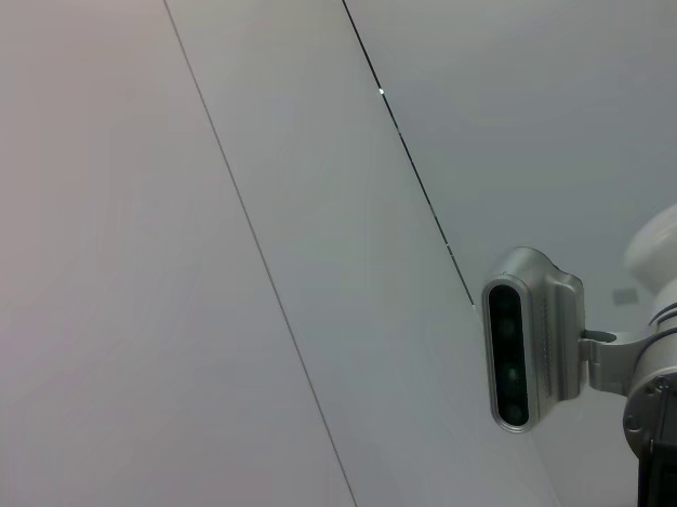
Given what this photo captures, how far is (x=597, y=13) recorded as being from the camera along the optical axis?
806 millimetres

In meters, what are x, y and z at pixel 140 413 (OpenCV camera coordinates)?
(-0.146, 0.118, 0.487)

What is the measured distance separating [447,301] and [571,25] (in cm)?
38.2

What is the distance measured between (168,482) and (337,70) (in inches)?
22.79

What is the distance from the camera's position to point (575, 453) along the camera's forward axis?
3.050 ft

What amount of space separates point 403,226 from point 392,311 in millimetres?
141

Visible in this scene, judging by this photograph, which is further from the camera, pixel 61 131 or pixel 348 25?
pixel 348 25

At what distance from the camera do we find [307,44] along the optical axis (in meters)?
0.835

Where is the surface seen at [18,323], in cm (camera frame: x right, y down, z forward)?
(-21.3, 4.7, 44.1)

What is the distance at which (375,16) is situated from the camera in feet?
3.027

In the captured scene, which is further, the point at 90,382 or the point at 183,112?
the point at 183,112

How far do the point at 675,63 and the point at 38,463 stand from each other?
79.1 centimetres

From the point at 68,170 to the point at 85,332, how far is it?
0.127 metres

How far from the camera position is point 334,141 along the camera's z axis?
2.676 ft

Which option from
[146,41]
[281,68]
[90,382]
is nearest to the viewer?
[90,382]

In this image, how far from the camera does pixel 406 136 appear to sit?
0.957m

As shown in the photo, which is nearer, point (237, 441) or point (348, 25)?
point (237, 441)

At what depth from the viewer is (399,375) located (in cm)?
76.1

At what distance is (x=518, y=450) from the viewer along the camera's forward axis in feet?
3.031

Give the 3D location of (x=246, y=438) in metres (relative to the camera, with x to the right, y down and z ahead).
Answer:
(-0.078, 0.156, 0.555)

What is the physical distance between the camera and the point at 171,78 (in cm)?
62.3

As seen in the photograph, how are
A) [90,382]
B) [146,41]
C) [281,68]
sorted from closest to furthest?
[90,382], [146,41], [281,68]

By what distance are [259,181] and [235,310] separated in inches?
6.03
